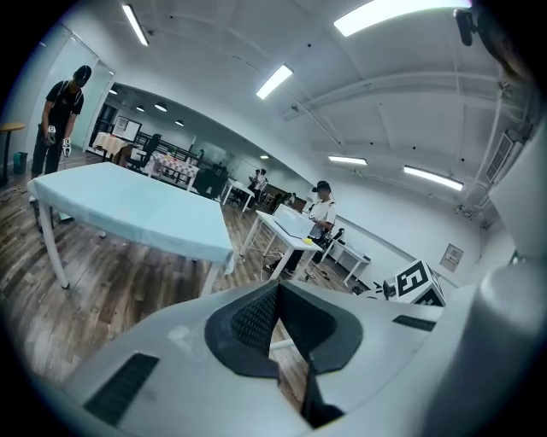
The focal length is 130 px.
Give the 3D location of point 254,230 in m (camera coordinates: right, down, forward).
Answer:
(-0.318, 0.177, 1.875)

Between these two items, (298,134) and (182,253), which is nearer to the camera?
(182,253)

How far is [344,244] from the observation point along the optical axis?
134.39 inches

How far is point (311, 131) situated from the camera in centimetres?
363.3

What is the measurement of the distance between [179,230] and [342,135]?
4.206 metres

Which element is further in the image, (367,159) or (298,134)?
(298,134)

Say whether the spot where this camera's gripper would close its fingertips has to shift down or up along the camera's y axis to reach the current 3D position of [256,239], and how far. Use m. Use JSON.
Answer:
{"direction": "down", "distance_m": 0.415}

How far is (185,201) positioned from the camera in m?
0.848

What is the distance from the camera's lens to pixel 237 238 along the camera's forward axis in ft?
7.802

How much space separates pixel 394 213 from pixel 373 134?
7.334 feet

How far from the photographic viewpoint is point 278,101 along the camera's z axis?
2936 mm

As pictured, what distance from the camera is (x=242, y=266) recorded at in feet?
5.567

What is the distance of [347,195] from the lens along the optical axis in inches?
167.67

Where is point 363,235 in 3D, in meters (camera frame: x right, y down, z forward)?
(2.681, 0.526, 3.505)

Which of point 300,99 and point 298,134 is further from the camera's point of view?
point 298,134

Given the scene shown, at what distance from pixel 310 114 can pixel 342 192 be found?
3.028 metres

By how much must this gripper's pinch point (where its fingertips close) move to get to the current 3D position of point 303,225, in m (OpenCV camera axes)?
(0.316, 0.037, 1.371)

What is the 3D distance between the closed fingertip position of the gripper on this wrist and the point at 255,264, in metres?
1.952

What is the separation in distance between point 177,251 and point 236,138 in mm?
5460

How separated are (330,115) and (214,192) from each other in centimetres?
332.2

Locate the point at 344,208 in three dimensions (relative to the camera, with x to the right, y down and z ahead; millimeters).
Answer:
(2412, -329, 4216)

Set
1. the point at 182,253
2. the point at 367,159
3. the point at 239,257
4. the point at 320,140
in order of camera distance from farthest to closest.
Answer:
the point at 320,140, the point at 367,159, the point at 239,257, the point at 182,253

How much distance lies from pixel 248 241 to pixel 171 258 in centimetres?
104.1

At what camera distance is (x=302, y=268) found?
170.9 centimetres

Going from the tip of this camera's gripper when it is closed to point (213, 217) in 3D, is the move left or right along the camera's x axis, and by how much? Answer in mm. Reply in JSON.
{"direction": "left", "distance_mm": 458}

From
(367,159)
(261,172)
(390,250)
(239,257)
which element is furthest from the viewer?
(261,172)

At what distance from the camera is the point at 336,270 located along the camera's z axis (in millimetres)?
3387
